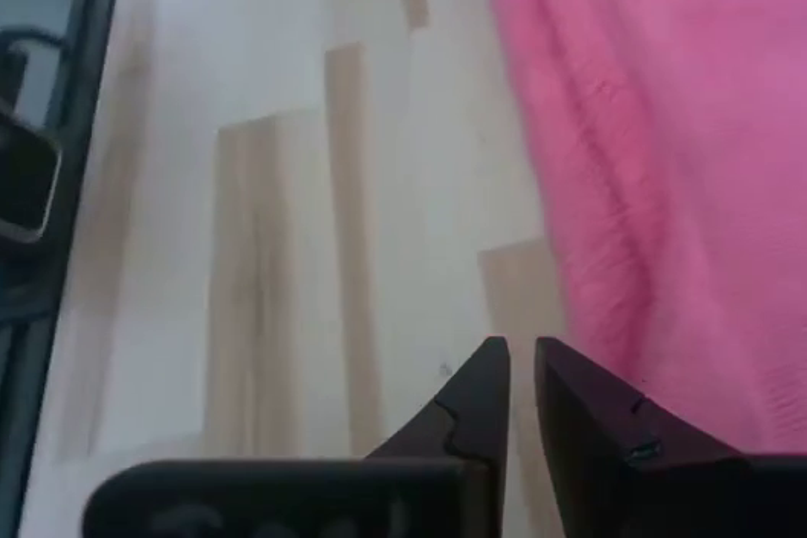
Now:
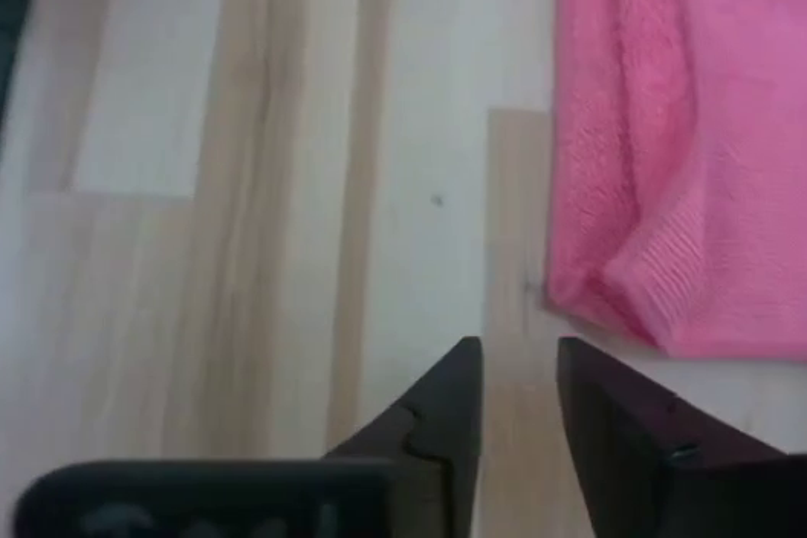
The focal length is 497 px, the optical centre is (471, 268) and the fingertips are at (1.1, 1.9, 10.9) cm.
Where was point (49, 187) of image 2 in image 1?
[77, 454]
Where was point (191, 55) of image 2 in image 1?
[192, 291]
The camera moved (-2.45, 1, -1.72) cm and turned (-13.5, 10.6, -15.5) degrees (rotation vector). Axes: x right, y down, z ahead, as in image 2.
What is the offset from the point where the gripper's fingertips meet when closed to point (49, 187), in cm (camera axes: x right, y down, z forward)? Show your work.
In image 1: (77, 454)
Lens distortion: small
Without the rotation = (77, 454) rotated by (13.5, -10.6, 15.5) degrees = (-107, 213)
Disparity in x = -107 − 49 = -156 px
Pixels from centre = -107 − 471 = -578 px
Depth = (focal length × move right − pixels from centre × move ahead) / disparity = (497 × (-2.45) − (-578) × (-1.72)) / (-156) = (-1217.65 − 994.16) / (-156) = -2211.81 / (-156) = 14.2 cm
Right of the camera ≈ -12.2 cm
Down from the camera ≈ -2.4 cm
Offset = (right, down, depth) − fingertips = (-12.2, -2.4, 14.2) − (1.1, 1.9, 10.9) = (-13.3, -4.3, 3.3) cm
Is that point where the fingertips would close? no
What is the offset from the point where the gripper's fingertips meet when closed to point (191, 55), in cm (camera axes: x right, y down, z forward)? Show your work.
In image 1: (192, 291)
Lens distortion: small
Without the rotation = (192, 291) rotated by (13.5, -10.6, 15.5) degrees = (64, 65)
Disparity in x = 64 − 191 = -127 px
Pixels from centre = 64 − 471 = -407 px
Depth = (focal length × move right − pixels from centre × move ahead) / disparity = (497 × (-2.45) − (-407) × (-1.72)) / (-127) = (-1217.65 − 700.04) / (-127) = -1917.69 / (-127) = 15.1 cm
Right of the camera = (x − centre x) × depth / focal length = (191 − 471) × 15.1 / 497 = -8.5 cm
Down from the camera = (y − centre y) × depth / focal length = (55 − 268) × 15.1 / 497 = -6.5 cm
Offset = (right, down, depth) − fingertips = (-8.5, -6.5, 15.1) − (1.1, 1.9, 10.9) = (-9.6, -8.4, 4.2) cm
Is that point where the fingertips would close? no
